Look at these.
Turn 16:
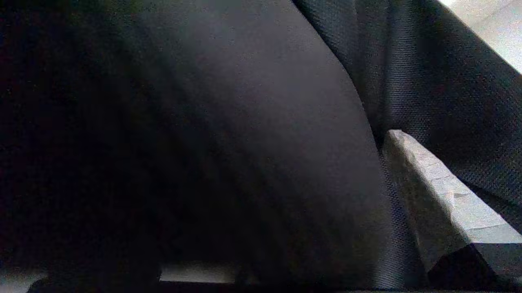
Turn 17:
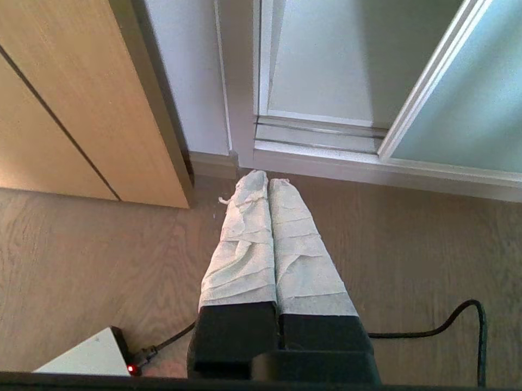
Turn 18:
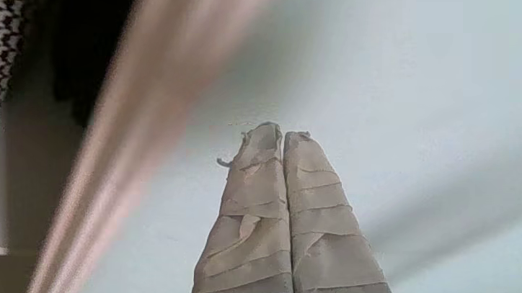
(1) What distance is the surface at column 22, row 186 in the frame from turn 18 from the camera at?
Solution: About 491 mm
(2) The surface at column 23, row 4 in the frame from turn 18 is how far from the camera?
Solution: About 439 mm
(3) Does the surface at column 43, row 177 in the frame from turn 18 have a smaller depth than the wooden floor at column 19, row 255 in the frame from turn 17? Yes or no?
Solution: Yes
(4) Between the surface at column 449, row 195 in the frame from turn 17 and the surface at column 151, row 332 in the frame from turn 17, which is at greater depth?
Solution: The surface at column 449, row 195 in the frame from turn 17
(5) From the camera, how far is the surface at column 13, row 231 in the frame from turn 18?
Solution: About 452 mm
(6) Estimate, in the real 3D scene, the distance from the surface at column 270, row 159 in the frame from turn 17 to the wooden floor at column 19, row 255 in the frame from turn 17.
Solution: About 559 mm
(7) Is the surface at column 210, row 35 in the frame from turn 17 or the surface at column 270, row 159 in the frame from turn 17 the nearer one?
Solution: The surface at column 210, row 35 in the frame from turn 17
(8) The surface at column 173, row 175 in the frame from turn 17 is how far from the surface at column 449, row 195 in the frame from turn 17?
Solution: About 593 mm
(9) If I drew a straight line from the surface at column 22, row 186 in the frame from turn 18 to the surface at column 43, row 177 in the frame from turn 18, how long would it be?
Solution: About 23 mm
